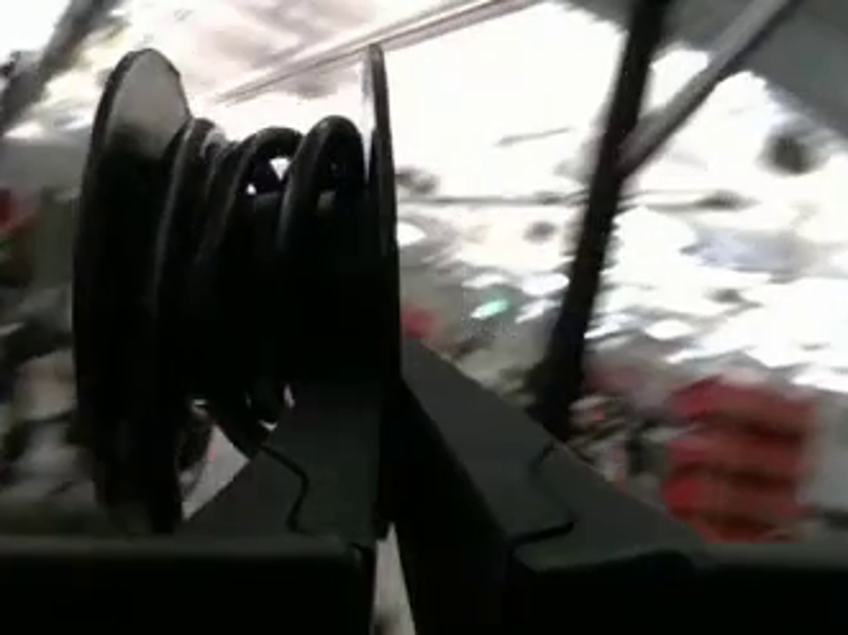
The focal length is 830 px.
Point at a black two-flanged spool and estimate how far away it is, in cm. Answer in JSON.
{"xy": [236, 252], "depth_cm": 11.6}
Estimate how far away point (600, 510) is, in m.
0.062
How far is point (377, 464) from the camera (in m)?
0.071
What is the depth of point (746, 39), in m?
0.662
